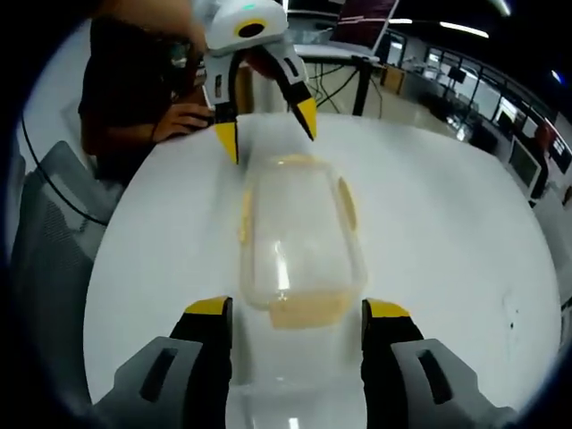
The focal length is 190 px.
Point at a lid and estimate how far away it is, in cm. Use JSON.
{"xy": [302, 274], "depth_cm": 15.9}
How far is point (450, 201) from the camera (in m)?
0.225
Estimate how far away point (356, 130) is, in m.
0.328
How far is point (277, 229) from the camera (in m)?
0.187
